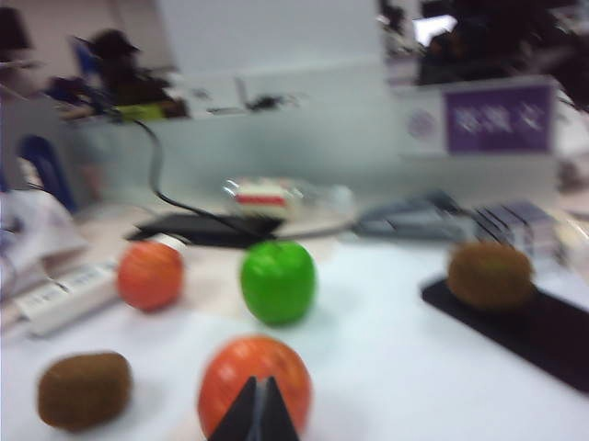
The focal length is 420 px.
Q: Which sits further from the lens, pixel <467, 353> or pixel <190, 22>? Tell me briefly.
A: Pixel <190, 22> is further away.
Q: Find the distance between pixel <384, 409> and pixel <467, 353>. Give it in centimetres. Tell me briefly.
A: My estimate is 8.9 cm.
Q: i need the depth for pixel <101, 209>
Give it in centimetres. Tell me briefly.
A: The depth is 88.0 cm.
